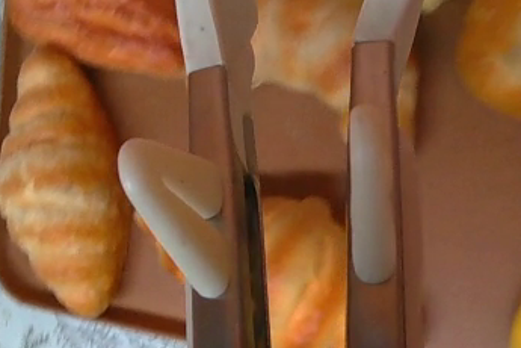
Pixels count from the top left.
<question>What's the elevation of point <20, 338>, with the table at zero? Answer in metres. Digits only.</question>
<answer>0.000</answer>
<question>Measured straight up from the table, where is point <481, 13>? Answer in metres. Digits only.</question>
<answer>0.037</answer>
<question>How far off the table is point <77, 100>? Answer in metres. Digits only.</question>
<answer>0.029</answer>
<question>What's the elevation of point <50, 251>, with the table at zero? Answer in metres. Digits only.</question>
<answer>0.041</answer>
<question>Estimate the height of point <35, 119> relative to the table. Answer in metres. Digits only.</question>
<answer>0.042</answer>
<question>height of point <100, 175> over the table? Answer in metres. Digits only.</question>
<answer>0.031</answer>
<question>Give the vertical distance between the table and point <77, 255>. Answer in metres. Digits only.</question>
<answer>0.036</answer>
